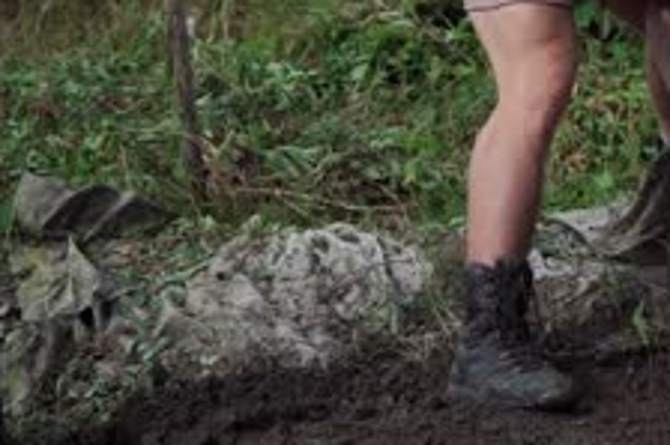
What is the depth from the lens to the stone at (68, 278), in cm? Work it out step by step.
Edges: (14, 292), (110, 292)
True span parallel to the image plane: about 24.2 cm
Span in the image = 110 - 14 = 96 px
Focal length: about 1780 px
Depth = focal length * true span / span in the image = 1780 * 24.2 / 96 = 448.7 cm
